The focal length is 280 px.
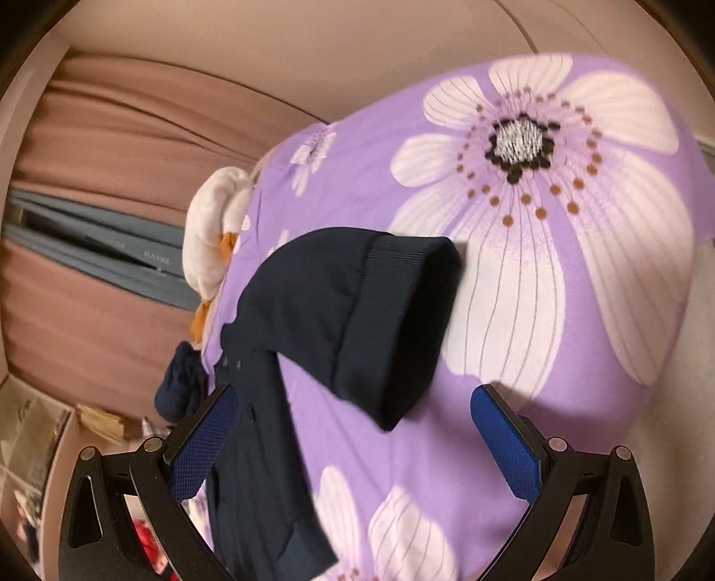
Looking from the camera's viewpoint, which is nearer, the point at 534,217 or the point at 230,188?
the point at 534,217

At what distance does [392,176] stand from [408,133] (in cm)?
4.9

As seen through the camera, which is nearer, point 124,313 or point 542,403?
point 542,403

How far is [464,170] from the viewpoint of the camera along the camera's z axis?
15.6cm

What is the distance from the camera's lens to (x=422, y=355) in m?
0.142

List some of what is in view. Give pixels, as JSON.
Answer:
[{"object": "sleeve cuff", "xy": [393, 322]}]

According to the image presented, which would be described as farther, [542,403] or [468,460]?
[468,460]

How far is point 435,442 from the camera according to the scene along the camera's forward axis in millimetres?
128

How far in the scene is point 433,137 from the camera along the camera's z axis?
0.188 meters

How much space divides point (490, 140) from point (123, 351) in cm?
193.1

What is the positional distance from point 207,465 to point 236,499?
40.1 cm

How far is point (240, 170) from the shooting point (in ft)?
2.558

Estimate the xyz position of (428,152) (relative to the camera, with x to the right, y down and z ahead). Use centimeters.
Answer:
(5.7, -12.1, 18.8)

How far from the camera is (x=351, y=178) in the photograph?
282 millimetres

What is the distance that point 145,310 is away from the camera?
49.53 inches

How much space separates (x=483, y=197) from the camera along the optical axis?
0.139 m

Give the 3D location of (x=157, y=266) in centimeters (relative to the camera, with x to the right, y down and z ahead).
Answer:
(-108.7, -22.4, 122.0)

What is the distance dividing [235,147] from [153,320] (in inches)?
42.25
